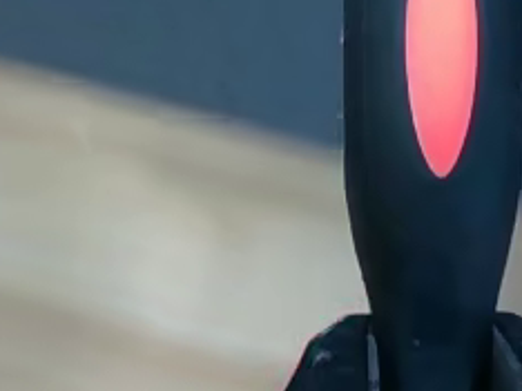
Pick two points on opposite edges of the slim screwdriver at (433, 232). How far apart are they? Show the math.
Actual size ≈ 2.1 cm
Edge pixels: (353, 232), (511, 232)
Size in the image = 511 − 353 = 158 px
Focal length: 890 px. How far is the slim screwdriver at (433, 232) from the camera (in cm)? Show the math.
Depth = focal length × actual size / size in the image = 890 × 2.1 / 158 = 11.8 cm
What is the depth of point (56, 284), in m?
0.31
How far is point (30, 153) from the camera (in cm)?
34.0
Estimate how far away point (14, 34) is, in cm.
33.3
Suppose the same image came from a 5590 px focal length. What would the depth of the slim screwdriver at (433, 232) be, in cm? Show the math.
Depth = focal length × actual size / size in the image = 5590 × 2.1 / 158 = 74.3 cm
